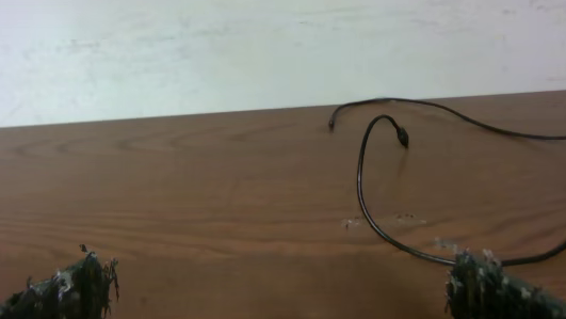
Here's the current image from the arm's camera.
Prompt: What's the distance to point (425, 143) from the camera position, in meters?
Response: 0.477

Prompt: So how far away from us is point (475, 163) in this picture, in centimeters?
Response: 42.7

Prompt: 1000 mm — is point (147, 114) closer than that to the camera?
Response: yes

